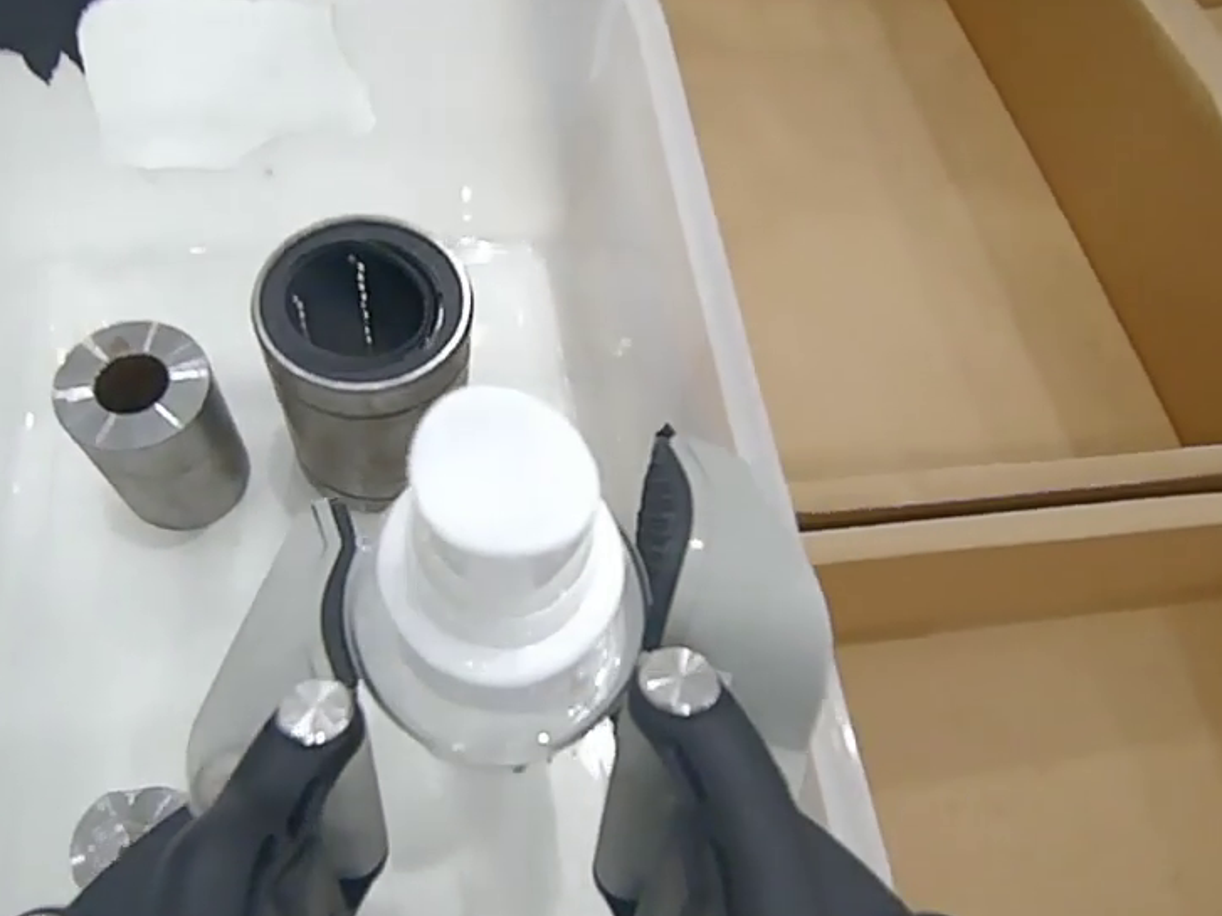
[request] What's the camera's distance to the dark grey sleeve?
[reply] 21.6 cm.
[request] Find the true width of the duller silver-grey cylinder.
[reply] 3.8 cm.
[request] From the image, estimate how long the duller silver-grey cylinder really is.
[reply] 6.0 cm.
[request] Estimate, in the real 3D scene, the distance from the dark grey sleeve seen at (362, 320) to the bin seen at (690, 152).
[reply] 9.4 cm.
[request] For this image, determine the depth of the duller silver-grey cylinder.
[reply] 19.5 cm.
